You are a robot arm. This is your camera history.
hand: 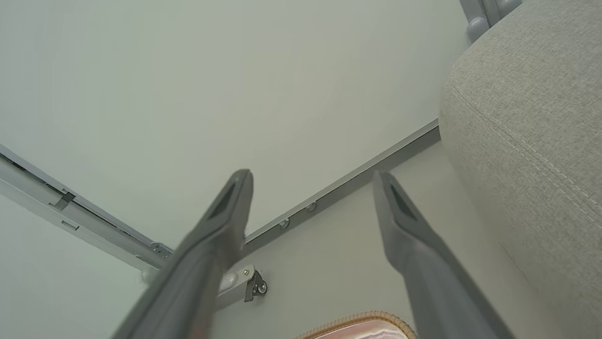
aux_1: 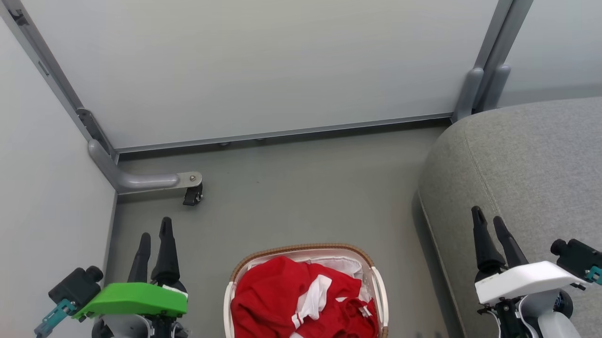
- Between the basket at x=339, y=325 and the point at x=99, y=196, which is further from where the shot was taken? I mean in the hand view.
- It's the point at x=99, y=196.
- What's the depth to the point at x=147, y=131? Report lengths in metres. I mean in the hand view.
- About 0.671 meters.
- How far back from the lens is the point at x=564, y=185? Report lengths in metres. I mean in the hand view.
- I'd estimate 0.206 meters.
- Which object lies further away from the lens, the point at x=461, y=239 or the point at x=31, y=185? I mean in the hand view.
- The point at x=31, y=185 is the farther one.
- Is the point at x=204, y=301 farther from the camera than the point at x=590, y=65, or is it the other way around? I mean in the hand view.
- The point at x=590, y=65, by depth.
